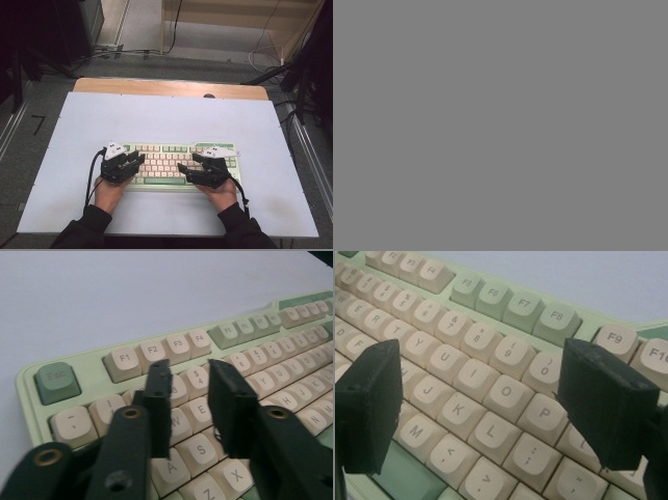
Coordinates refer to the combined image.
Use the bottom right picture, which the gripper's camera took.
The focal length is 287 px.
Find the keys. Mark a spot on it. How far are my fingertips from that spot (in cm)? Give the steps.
Where the fingertips would meet: at (483, 378), depth ≈ 11.2 cm
Keys: at (492, 387), depth ≈ 13.3 cm
Ahead = object depth - fingertip depth = 13.3 - 11.2 = 2.1 cm
Right of the fingertips ≈ 0.6 cm
Down from the fingertips ≈ 0.5 cm
Distance = sqrt(ahead^2 + right^2 + down^2) = sqrt(2.1^2 + 0.6^2 + 0.5^2) = 2.2 cm
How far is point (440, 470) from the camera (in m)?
0.117
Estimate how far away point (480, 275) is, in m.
0.171
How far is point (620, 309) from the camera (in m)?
0.185
